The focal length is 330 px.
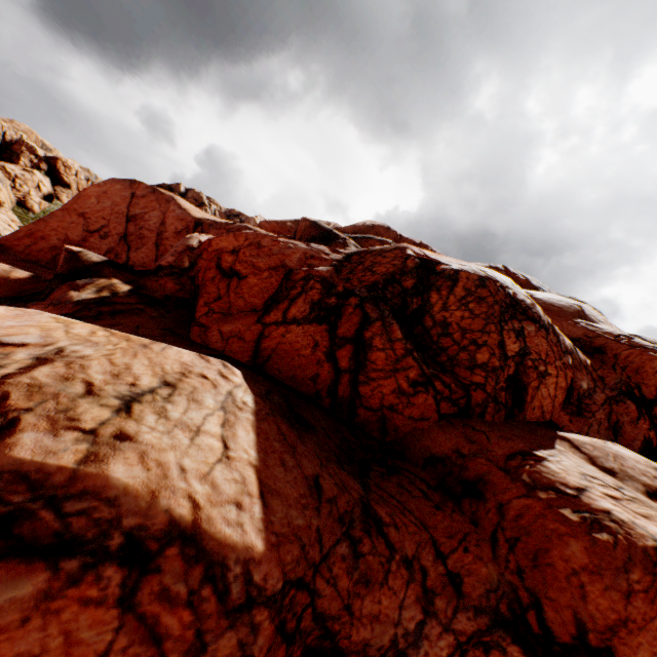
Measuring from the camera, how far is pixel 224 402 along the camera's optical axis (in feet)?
22.4

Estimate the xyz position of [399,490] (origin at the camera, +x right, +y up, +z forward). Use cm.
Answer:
(196, -445, 903)

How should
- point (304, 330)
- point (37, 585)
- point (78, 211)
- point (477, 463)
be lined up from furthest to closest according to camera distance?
point (78, 211)
point (304, 330)
point (477, 463)
point (37, 585)

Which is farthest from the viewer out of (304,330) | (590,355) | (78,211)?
(78,211)

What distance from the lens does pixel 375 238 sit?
26750 millimetres

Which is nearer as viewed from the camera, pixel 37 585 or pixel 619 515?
pixel 37 585

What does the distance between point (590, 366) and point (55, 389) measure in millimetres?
22795

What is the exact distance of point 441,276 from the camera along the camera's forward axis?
44.9ft

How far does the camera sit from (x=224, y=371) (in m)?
7.48

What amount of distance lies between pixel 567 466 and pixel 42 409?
13.0m

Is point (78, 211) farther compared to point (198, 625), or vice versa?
point (78, 211)

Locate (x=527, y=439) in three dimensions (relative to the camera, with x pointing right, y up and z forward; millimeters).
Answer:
(6803, -3814, 11250)

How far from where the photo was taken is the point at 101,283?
1513 cm

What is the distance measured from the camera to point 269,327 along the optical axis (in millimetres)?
13016

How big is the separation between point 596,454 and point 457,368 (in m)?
5.52

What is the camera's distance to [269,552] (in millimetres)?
5336

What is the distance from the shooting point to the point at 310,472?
7062 millimetres

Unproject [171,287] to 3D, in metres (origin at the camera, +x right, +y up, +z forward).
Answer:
(-8.10, 2.10, 17.00)

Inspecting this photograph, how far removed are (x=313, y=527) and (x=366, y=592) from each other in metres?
2.09

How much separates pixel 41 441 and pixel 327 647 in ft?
20.1

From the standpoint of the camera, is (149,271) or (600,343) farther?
(600,343)

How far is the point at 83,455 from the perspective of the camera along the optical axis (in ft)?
15.0

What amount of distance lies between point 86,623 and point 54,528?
3.92 feet
